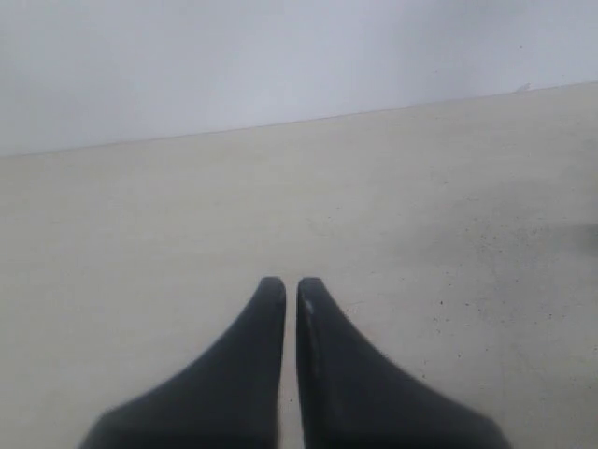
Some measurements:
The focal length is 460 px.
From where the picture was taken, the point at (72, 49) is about 52.2 centimetres away.
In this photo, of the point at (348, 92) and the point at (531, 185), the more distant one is the point at (348, 92).
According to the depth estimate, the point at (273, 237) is 40.1 centimetres from the camera.
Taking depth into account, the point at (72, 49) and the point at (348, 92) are 31.7 centimetres apart.
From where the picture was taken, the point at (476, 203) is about 40.1 centimetres away.
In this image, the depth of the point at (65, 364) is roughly 31.7 centimetres.
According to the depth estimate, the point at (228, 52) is 52.3 centimetres from the camera.
